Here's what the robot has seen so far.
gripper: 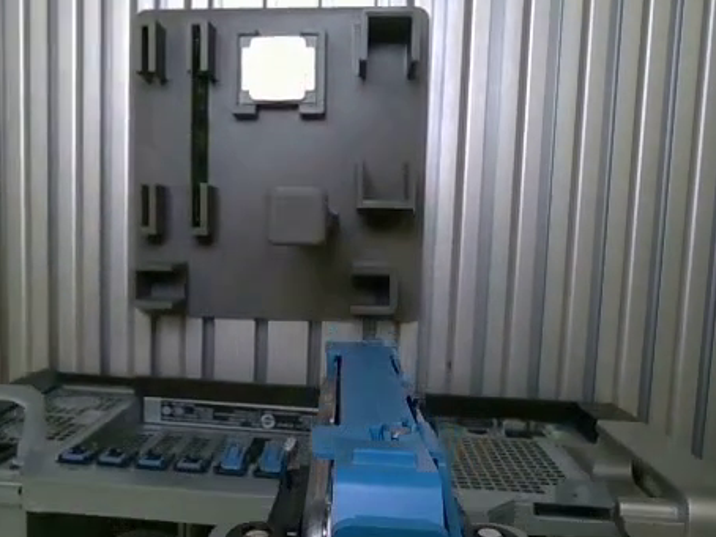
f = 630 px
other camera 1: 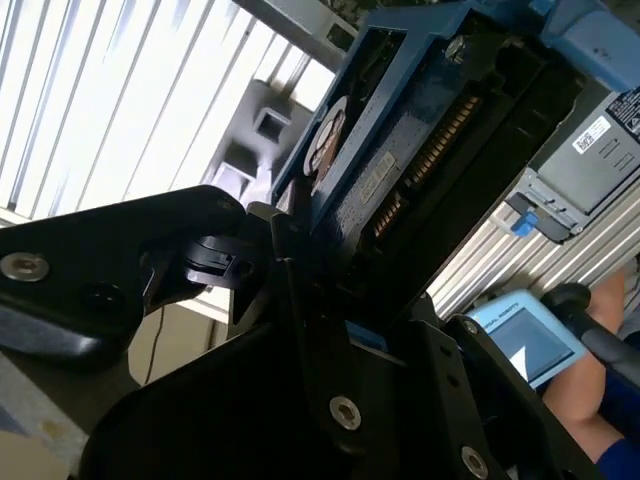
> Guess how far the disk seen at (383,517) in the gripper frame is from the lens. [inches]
4.2 inches
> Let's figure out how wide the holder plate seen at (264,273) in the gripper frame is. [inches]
8.1 inches
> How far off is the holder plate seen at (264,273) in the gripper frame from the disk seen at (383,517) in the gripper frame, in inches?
13.7 inches
